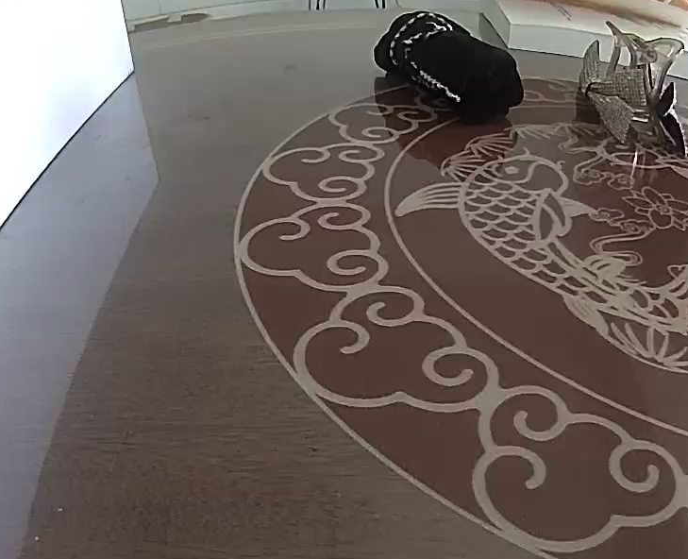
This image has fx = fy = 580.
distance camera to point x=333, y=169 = 25 cm
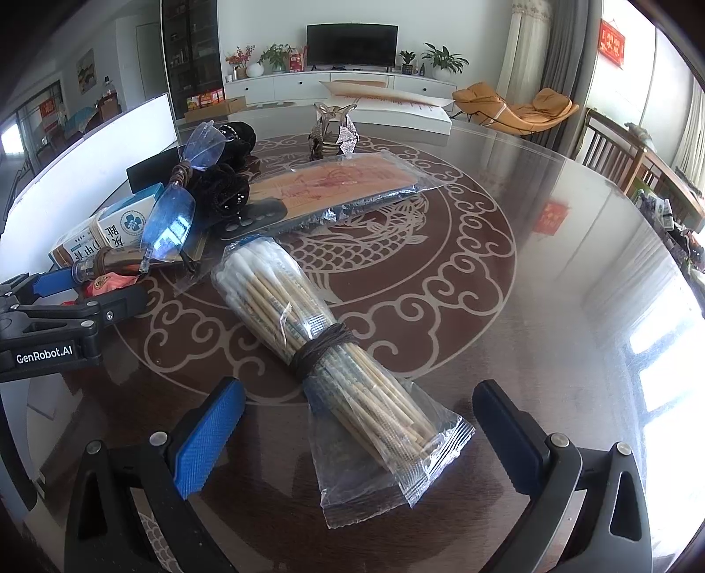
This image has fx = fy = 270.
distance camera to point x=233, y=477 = 9 cm
